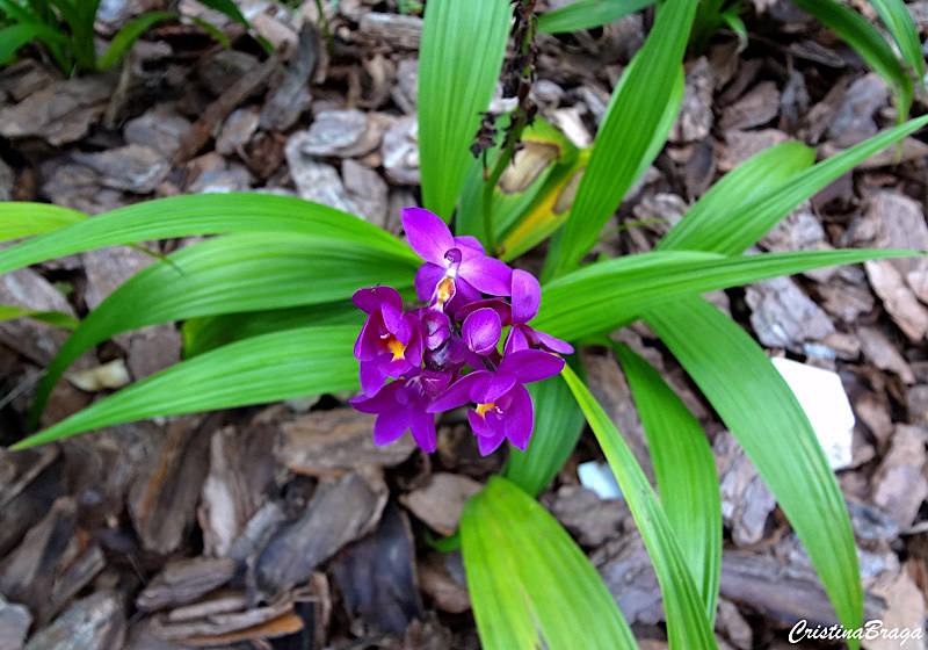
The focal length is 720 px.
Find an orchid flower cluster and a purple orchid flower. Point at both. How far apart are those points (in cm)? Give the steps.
Orchid flower cluster: pixel (454, 342), depth ≈ 20.9 cm
Purple orchid flower: pixel (501, 398), depth ≈ 21.3 cm
Offset across the image ≈ 2.2 cm
Depth offset = 21.3 - 20.9 = 0.4 cm
Distance = √(offset across the image² + depth offset²) = √(2.2² + 0.4²) = 2.2 cm
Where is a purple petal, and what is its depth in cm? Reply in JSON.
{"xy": [520, 418], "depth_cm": 21.7}
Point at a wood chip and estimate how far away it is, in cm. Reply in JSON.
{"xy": [336, 443], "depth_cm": 34.0}
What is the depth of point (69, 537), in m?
0.32
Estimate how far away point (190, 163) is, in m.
0.42
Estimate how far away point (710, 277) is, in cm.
23.6
